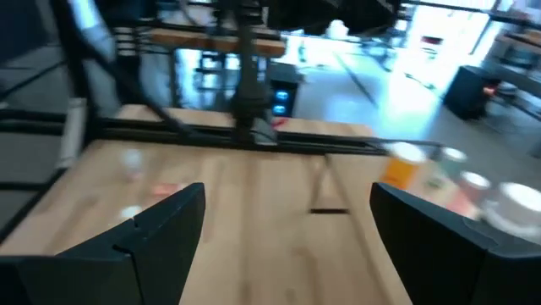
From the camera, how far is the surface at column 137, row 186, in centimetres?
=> 54.9 centimetres
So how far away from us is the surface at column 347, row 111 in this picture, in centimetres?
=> 284.3 centimetres
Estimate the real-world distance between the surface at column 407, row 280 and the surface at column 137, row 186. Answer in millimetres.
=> 557 millimetres
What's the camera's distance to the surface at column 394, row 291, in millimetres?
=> 278 millimetres
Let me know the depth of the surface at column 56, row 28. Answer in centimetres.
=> 51.3 centimetres
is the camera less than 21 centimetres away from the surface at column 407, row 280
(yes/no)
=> Yes
